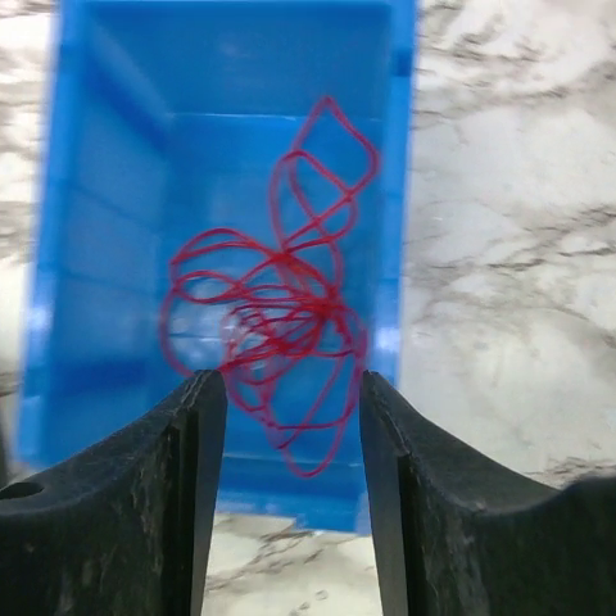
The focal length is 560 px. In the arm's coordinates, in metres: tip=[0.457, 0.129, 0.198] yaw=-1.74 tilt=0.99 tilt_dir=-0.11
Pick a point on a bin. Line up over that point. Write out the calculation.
Bin: at (96, 257)
Where the gripper would land: (331, 378)
Gap right in the picture ≈ -0.104 m
Gap up in the picture ≈ 0.057 m
Picture right, in the arm's axes = (cos(yaw), sin(yaw)) = (cos(-1.74), sin(-1.74)) = (-0.168, -0.986)
Picture up, in the arm's axes = (-sin(yaw), cos(yaw)) = (0.986, -0.168)
Move = gap right · picture right + gap up · picture up = -0.104 · (-0.168, -0.986) + 0.057 · (0.986, -0.168) = (0.074, 0.093) m
Goal = tip + move = (0.457, 0.129) + (0.074, 0.093) = (0.531, 0.222) m
Length of the move = √(0.074² + 0.093²) = 0.119 m
Lined up before the move (within 0.02 m)? 0.119 ≥ 0.02, so no
